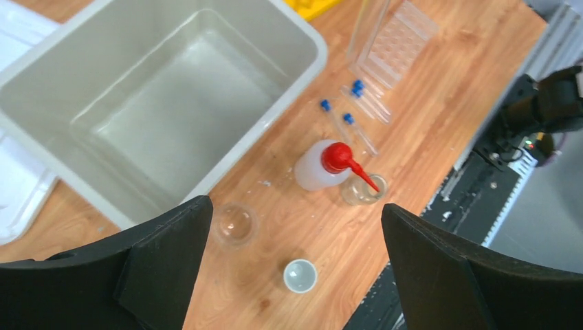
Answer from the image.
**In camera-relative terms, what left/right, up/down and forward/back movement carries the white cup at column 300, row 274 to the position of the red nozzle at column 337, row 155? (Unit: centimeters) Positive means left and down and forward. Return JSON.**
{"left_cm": -3.8, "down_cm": -16.3, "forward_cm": -9.4}

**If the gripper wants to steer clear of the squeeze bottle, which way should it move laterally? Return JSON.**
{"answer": "left"}

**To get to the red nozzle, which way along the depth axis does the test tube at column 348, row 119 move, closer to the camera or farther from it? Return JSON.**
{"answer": "closer"}

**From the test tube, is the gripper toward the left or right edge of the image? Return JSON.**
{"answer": "left"}

